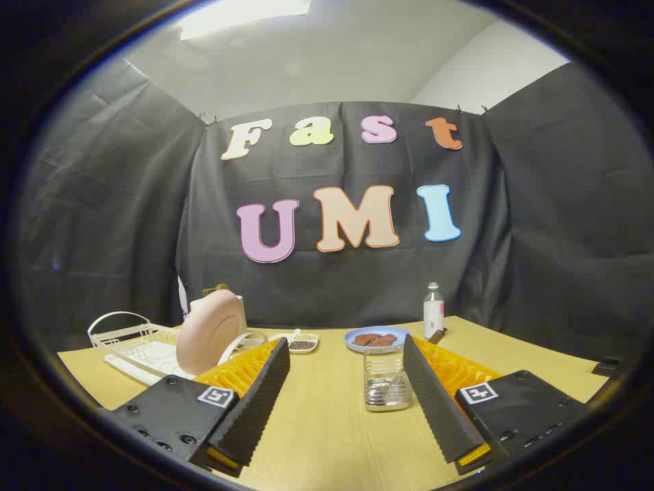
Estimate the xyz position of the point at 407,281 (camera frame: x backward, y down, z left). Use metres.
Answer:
(-0.907, 0.180, -0.343)

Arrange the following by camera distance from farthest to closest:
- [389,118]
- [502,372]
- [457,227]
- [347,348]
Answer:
[389,118] > [457,227] > [347,348] > [502,372]

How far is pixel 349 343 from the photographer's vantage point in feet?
1.857

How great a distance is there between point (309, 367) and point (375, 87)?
2186mm

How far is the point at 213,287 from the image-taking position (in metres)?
0.988

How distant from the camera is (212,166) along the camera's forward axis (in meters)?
1.043

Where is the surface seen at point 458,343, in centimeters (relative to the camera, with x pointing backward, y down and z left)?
(-49.9, 32.2, -37.2)

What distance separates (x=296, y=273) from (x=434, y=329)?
2.053 ft

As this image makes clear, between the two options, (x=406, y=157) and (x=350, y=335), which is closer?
(x=350, y=335)

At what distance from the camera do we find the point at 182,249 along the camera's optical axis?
3.295 ft

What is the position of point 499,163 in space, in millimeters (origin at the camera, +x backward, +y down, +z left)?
(-882, -547, -938)

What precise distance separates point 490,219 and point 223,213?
1.315 meters

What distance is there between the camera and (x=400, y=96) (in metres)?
1.454

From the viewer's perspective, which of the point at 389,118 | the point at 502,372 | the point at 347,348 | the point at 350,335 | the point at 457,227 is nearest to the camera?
the point at 502,372

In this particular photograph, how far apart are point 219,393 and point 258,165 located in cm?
115.8

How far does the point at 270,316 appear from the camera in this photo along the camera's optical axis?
0.956 meters

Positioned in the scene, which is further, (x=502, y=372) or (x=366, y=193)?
(x=366, y=193)

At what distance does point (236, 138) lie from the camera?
107.7 centimetres

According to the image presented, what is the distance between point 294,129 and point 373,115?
1.485 ft

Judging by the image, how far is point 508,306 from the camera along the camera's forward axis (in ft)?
2.663

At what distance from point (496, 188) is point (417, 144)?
504mm

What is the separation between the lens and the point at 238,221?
1.022 meters

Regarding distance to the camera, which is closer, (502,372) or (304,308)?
(502,372)
